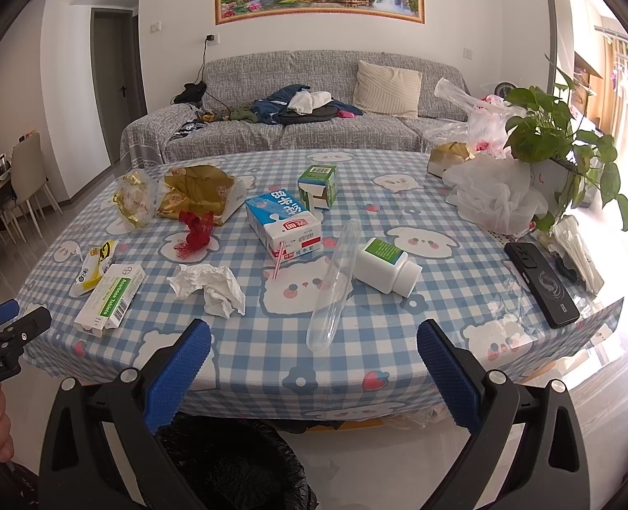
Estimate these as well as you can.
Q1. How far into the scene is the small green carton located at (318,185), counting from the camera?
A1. approx. 15.0 in

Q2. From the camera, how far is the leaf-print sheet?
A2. I can't find the leaf-print sheet in this picture.

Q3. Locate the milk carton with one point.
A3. (285,226)

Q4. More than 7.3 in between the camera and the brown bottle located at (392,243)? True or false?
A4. This image doesn't seem to have a brown bottle in it.

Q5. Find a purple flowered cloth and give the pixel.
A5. I don't see the purple flowered cloth anywhere in the frame.

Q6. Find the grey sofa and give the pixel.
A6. (311,128)

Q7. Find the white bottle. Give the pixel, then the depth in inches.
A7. (386,266), 9.9 in

